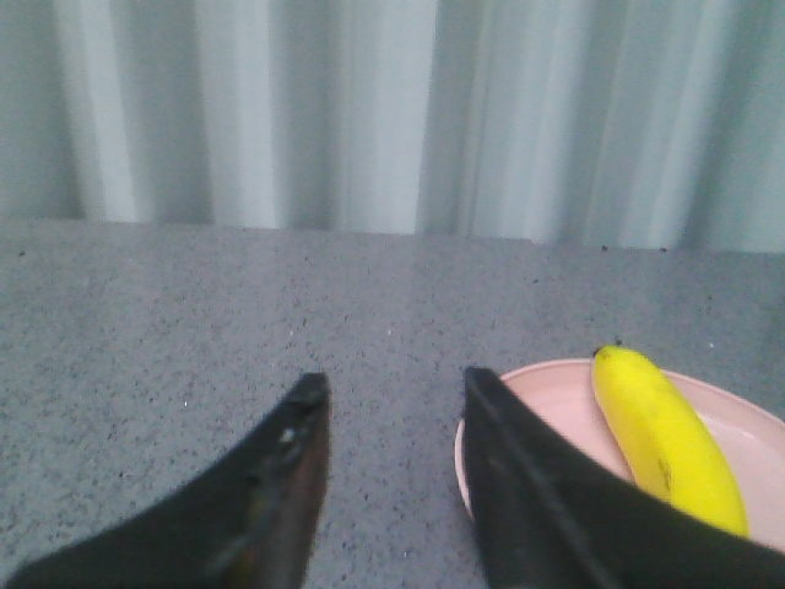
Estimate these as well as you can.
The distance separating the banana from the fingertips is 22.2 cm.
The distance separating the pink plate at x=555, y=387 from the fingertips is 29.0 cm.
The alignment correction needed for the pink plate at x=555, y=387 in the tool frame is 10.6 cm to the right and 13.2 cm down.
